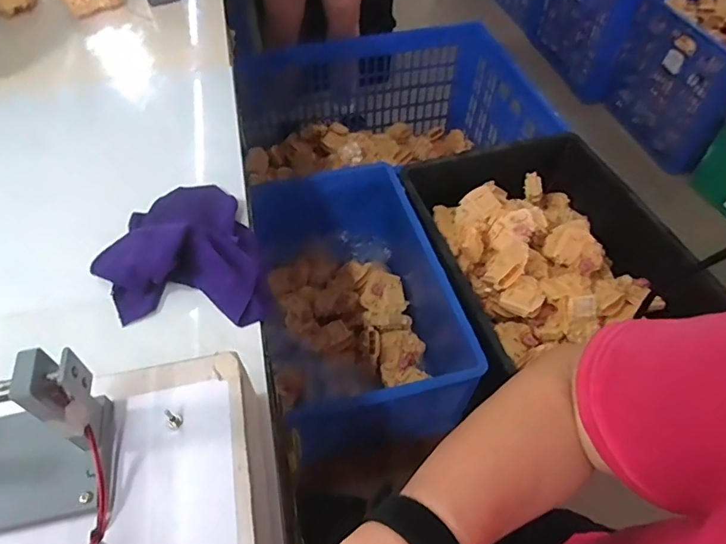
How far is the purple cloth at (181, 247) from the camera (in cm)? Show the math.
Opposite edges: (90, 266), (263, 266)
Physical span ≈ 16.5 cm
Apparent span = 263 − 90 = 173 px
Focal length ≈ 480 px
Depth = focal length × physical span ÷ apparent span = 480 × 16.5 ÷ 173 = 45.8 cm
